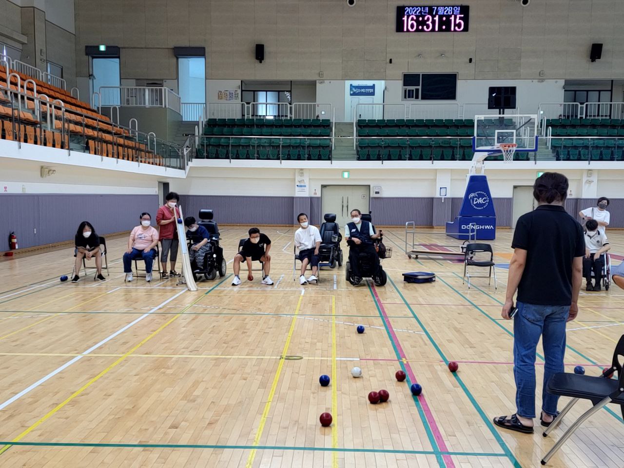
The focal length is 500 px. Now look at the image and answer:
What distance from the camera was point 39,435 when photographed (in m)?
3.75

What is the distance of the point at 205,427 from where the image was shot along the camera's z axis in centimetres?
390

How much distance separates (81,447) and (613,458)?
3742mm

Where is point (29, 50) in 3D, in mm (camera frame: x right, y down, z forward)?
(-12954, -8379, 22719)

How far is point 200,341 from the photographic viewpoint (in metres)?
6.24

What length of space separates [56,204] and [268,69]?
15.5 meters

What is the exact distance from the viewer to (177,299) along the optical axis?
340 inches

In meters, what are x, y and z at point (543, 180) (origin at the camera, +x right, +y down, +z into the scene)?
(1.66, -0.39, 3.57)

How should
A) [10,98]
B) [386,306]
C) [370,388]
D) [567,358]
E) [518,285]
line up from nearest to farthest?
[518,285] → [370,388] → [567,358] → [386,306] → [10,98]

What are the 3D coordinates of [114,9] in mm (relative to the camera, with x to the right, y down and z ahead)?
(-10729, -12211, 26938)

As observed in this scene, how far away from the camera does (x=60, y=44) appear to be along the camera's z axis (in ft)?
83.6

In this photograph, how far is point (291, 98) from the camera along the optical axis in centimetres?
2941

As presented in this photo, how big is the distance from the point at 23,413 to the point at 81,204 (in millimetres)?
14756

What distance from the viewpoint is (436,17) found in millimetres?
26891

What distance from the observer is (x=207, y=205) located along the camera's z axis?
26.2 m

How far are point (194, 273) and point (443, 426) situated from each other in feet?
23.6

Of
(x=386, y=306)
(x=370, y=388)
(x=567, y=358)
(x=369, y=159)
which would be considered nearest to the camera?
(x=370, y=388)

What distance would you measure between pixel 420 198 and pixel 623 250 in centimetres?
1075

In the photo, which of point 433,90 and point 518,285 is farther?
point 433,90

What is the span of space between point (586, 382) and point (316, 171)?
902 inches

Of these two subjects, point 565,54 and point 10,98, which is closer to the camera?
point 10,98

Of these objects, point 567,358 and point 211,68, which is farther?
point 211,68

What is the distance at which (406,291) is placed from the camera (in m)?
9.59
